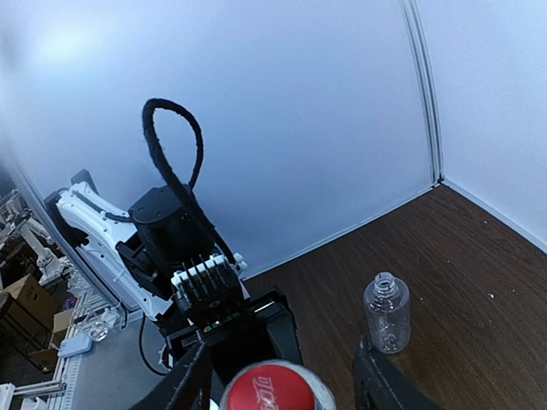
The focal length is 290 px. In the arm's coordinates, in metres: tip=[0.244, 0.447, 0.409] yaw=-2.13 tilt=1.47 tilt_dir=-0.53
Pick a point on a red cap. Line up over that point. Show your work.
Red cap: at (270, 386)
Going straight down, the gripper lands at: (310, 397)
Offset right in the picture ≈ -0.020 m
Offset up in the picture ≈ 0.010 m
Picture right, in the arm's axes = (cos(yaw), sin(yaw)) = (cos(-2.13), sin(-2.13)) = (-0.531, -0.848)
Picture up, in the arm's axes = (-sin(yaw), cos(yaw)) = (0.848, -0.531)
Move = offset right * picture right + offset up * picture up = -0.020 * (-0.531, -0.848) + 0.010 * (0.848, -0.531) = (0.019, 0.012) m
Target = tip + move = (0.244, 0.447) + (0.019, 0.012) = (0.263, 0.459) m
Distance to move = sqrt(0.019^2 + 0.012^2) = 0.022 m
Already lined up (within 0.02 m)? 0.022 >= 0.02, so no
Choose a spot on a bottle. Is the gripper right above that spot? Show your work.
Bottle: at (386, 296)
Going straight down, the gripper lands at: (310, 397)
Offset right in the picture ≈ 0.075 m
Offset up in the picture ≈ 0.200 m
Picture right, in the arm's axes = (cos(yaw), sin(yaw)) = (cos(-2.13), sin(-2.13)) = (-0.531, -0.848)
Picture up, in the arm's axes = (-sin(yaw), cos(yaw)) = (0.848, -0.531)
Move = offset right * picture right + offset up * picture up = 0.075 * (-0.531, -0.848) + 0.200 * (0.848, -0.531) = (0.130, -0.170) m
Target = tip + move = (0.244, 0.447) + (0.130, -0.170) = (0.374, 0.277) m
Distance to move = sqrt(0.130^2 + (-0.170)^2) = 0.214 m
Lined up (within 0.02 m)? 0.214 >= 0.02, so no
